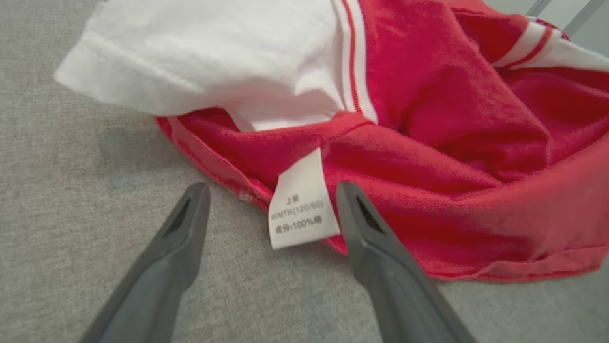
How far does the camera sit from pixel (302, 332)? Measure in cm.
It's about 12.3 centimetres away.
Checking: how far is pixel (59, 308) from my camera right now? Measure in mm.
Roughly 95 millimetres.
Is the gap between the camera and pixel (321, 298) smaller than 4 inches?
No.
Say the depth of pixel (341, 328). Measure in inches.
The camera is 5.1 inches from pixel (341, 328).
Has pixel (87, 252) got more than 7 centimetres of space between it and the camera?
Yes.
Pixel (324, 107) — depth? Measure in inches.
Maybe 5.2 inches.
